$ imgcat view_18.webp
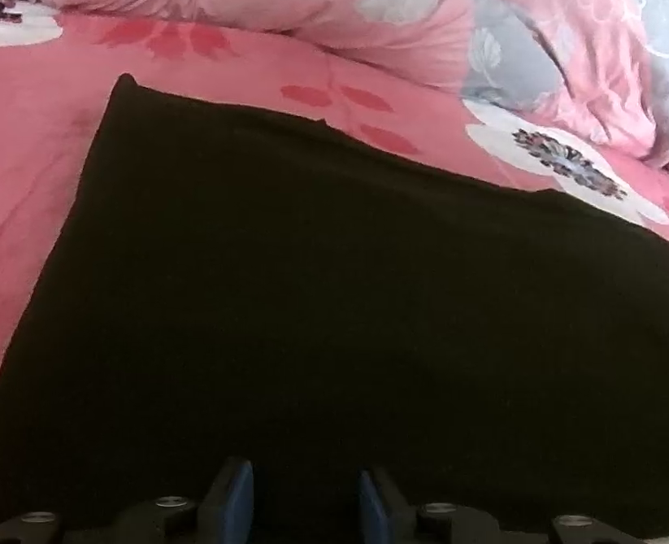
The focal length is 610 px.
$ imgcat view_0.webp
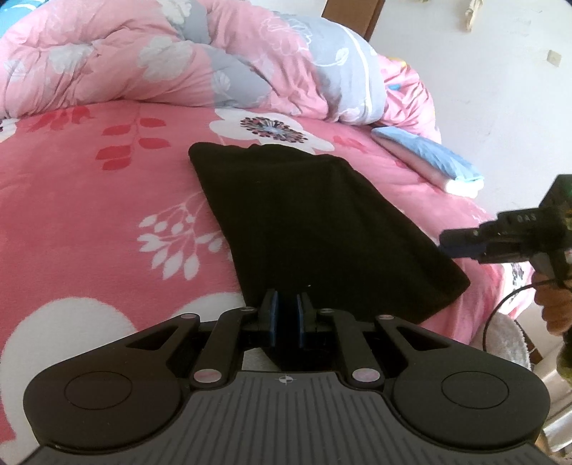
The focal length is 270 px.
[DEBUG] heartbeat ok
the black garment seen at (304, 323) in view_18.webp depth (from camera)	8.3 inches
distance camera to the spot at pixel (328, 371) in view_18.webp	7.8 inches
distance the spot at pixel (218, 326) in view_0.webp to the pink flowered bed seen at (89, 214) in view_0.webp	7.1 inches
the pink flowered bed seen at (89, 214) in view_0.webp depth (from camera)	7.2 inches
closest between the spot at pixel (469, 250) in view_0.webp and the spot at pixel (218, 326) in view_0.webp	The spot at pixel (218, 326) in view_0.webp
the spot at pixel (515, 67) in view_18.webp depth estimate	24.3 inches
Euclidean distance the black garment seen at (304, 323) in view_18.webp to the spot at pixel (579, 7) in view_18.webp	22.7 inches
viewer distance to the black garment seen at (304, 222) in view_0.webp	9.3 inches
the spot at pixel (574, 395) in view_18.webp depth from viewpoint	9.4 inches
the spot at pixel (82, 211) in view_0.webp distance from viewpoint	7.2 inches
